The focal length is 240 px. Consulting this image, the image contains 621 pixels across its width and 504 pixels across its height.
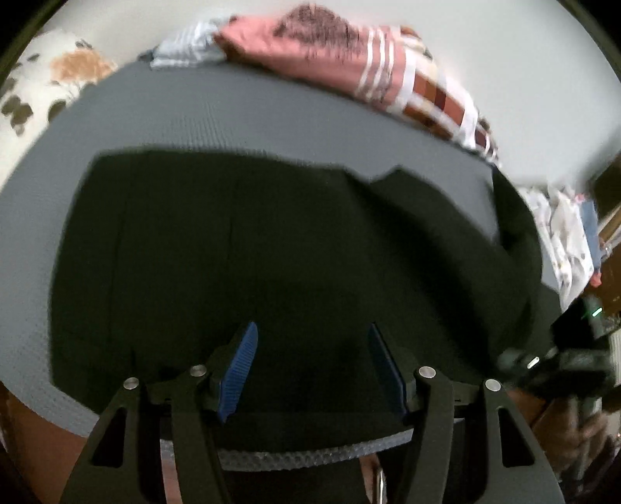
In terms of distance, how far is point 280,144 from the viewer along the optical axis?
22.3 centimetres

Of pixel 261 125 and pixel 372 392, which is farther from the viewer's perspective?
pixel 261 125

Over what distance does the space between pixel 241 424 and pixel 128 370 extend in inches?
2.53

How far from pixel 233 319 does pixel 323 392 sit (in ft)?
0.211

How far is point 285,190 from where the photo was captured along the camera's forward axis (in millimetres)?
154

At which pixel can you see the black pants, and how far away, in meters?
(272, 248), 0.136 meters

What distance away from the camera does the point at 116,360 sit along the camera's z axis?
82mm

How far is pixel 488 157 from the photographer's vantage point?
0.485 m

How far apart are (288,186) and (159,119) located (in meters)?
0.192

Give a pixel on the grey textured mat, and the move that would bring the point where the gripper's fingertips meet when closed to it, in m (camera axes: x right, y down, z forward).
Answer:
[217,116], offset (-0.103, -0.199, 0.087)

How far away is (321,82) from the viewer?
32.1 centimetres

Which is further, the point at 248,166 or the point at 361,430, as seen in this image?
the point at 248,166

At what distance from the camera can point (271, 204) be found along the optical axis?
0.478 ft

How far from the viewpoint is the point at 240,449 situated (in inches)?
3.67

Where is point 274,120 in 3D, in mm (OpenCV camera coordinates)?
(-42, -167, 242)

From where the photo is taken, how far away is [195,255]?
0.118 m

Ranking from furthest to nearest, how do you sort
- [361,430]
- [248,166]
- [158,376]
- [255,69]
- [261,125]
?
[255,69] > [261,125] > [248,166] > [361,430] > [158,376]

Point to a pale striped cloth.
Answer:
(190, 50)

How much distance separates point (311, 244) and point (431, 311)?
105 mm

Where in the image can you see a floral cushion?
(43, 85)

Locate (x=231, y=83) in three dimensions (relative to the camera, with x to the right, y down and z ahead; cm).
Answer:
(-11.7, -26.6, 26.6)
